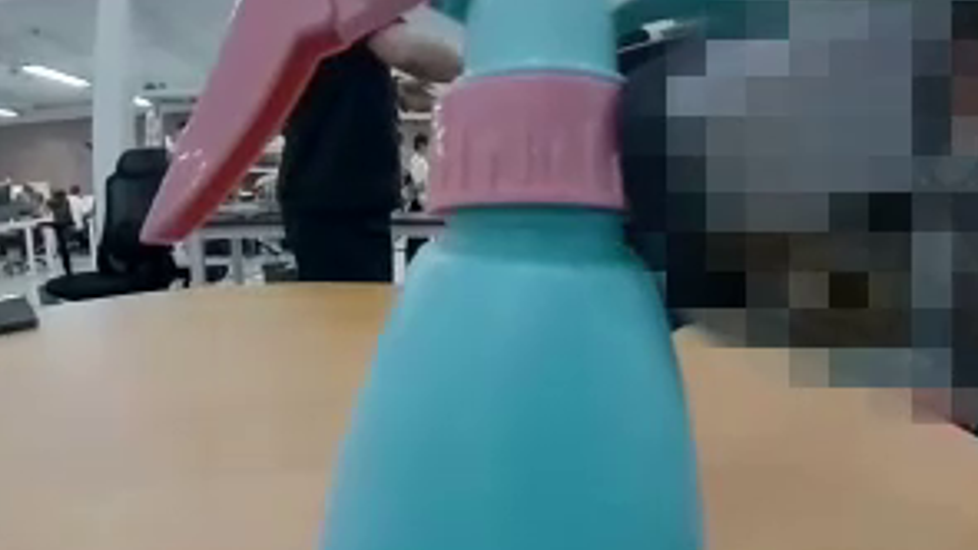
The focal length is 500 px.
### What size is the pink collar at [518, 140] along its longest edge in meters? Number only.
0.025

